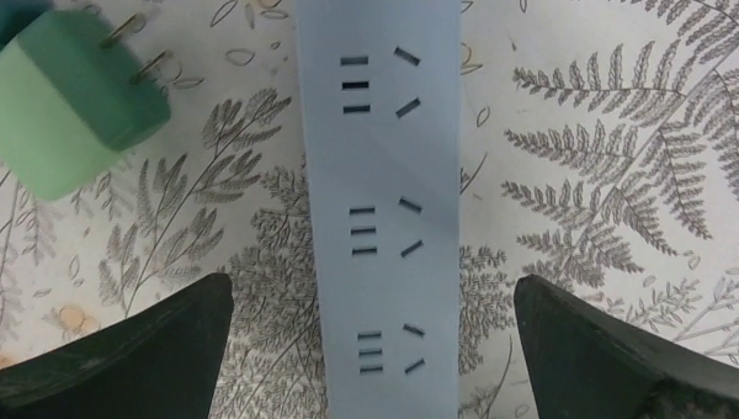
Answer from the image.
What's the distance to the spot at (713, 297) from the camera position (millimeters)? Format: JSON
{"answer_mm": 194}

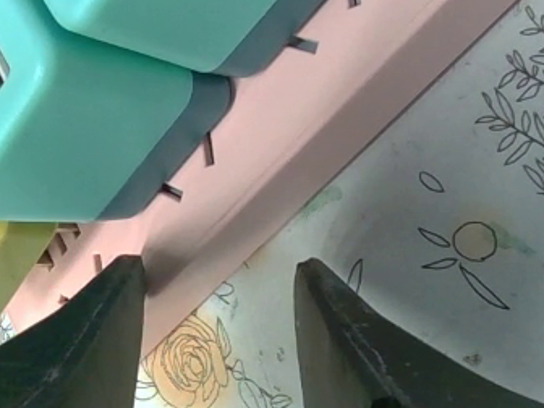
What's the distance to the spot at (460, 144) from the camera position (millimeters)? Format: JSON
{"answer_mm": 142}

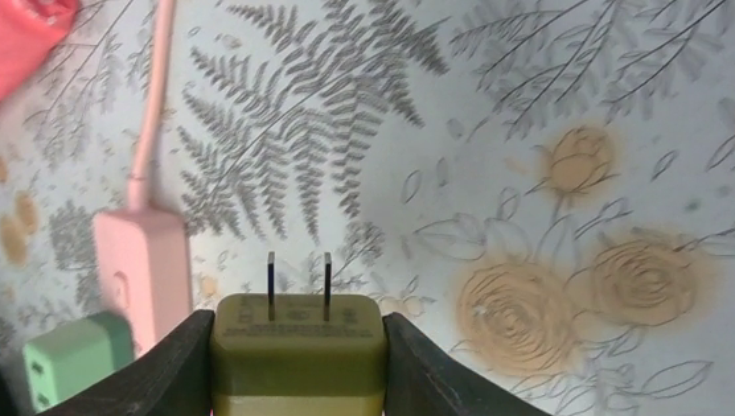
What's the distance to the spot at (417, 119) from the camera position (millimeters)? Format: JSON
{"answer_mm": 201}

